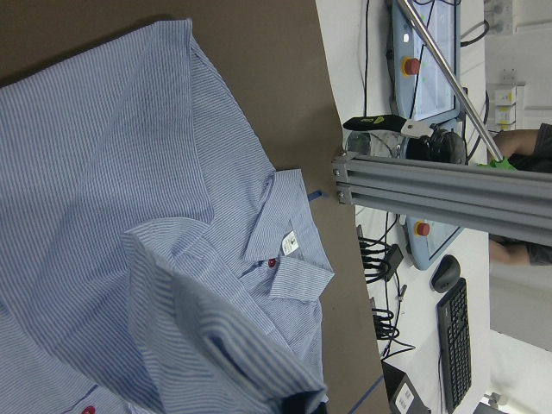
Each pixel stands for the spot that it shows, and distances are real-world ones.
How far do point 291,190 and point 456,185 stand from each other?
0.591 ft

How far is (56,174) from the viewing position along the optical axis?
12.35 inches

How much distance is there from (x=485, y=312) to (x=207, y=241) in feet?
4.034

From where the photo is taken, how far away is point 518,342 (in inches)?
78.58

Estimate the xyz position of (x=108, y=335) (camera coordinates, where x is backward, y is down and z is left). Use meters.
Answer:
(-0.356, 0.113, 0.149)

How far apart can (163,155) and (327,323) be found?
356 millimetres

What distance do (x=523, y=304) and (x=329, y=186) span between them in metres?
2.096

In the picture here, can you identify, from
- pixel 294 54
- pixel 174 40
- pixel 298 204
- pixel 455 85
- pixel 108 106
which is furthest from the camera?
pixel 455 85

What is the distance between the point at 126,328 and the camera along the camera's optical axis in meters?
0.367

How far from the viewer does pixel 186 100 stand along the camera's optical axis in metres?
0.376

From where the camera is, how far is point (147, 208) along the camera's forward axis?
0.368 m

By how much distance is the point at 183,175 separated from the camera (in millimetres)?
387

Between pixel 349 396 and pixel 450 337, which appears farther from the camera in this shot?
pixel 450 337

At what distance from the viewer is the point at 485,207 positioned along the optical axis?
0.401m

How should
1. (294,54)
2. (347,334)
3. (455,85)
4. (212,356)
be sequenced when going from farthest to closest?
(455,85), (347,334), (294,54), (212,356)

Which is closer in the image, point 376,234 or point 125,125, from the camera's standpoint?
point 125,125

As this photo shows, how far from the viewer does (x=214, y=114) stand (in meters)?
0.399

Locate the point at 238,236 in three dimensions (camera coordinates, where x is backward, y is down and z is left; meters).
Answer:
(-0.447, 0.031, 0.042)

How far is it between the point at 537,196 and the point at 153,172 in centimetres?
34.8

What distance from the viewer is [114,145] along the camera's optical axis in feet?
1.114

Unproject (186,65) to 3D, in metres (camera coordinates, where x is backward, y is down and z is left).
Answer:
(-0.370, -0.133, 0.083)

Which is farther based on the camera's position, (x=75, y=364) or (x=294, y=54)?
(x=294, y=54)

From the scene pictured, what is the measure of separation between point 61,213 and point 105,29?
0.496ft
